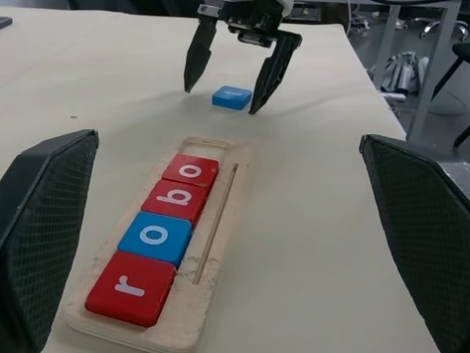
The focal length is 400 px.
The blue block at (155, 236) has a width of 35 millimeters.
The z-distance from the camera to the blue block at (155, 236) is 222 millimeters.
